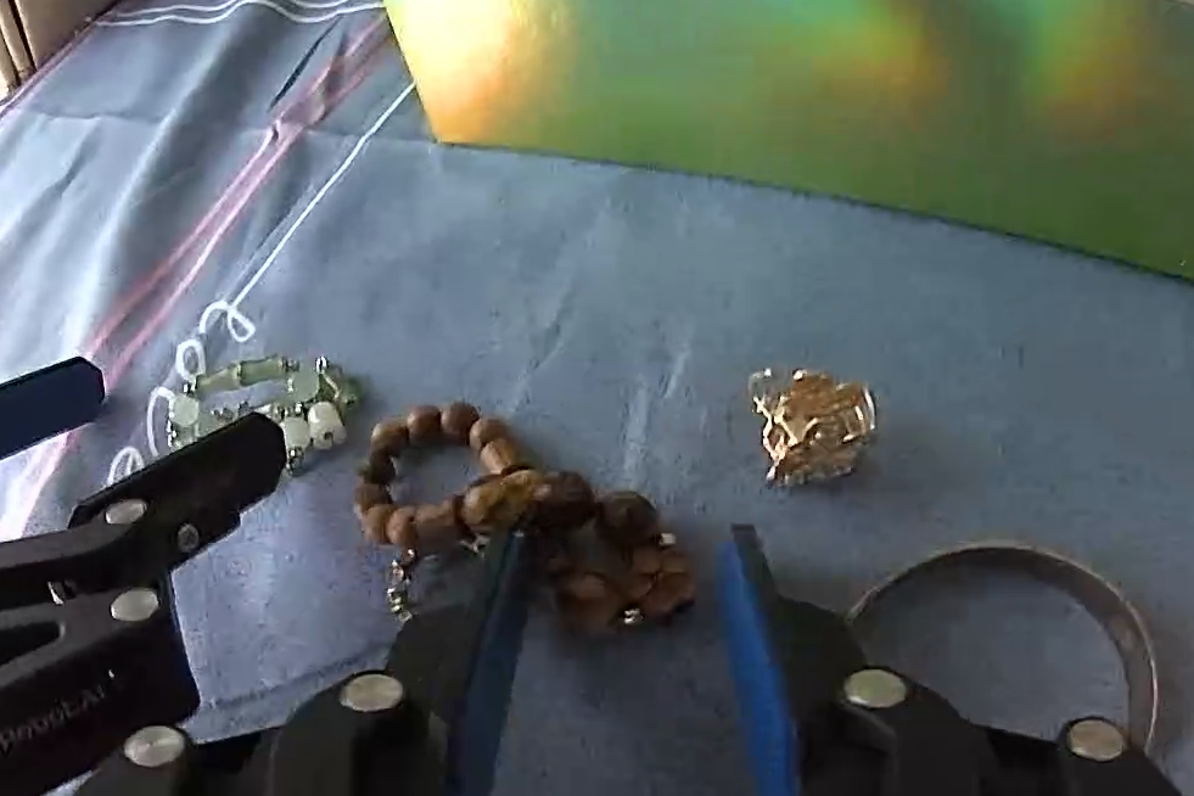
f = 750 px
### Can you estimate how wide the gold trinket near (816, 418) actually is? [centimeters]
roughly 2.0 centimeters

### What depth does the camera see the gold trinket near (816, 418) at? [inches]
roughly 5.0 inches

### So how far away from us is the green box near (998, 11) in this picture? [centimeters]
roughly 11.8 centimeters

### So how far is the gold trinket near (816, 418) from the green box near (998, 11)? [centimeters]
roughly 8.5 centimeters

